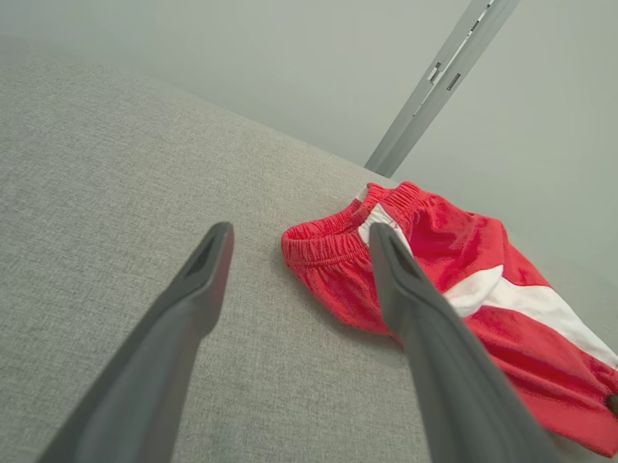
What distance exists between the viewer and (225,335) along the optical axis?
190 mm

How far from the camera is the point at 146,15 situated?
1.889 feet

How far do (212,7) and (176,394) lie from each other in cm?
68.3

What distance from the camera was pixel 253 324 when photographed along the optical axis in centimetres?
20.3

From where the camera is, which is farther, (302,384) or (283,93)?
(283,93)

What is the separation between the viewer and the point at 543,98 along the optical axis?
69.0 cm

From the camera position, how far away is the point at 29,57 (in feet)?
1.00

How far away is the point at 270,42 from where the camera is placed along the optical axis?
24.17 inches

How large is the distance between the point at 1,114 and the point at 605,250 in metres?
1.23

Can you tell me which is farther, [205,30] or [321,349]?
[205,30]

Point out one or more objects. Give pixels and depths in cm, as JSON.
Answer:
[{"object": "garment", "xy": [454, 288], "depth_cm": 23.6}]

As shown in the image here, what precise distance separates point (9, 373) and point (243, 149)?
25.7cm

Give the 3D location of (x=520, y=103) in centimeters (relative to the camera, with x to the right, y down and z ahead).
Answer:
(42.9, -26.0, 69.9)

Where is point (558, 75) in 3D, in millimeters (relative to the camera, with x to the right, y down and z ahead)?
(485, -303, 662)

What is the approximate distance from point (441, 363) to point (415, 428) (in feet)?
0.56

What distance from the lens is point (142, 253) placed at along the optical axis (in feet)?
0.66

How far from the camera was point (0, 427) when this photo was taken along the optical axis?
0.12 metres

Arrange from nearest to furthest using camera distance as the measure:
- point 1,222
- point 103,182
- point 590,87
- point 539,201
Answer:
point 1,222, point 103,182, point 590,87, point 539,201
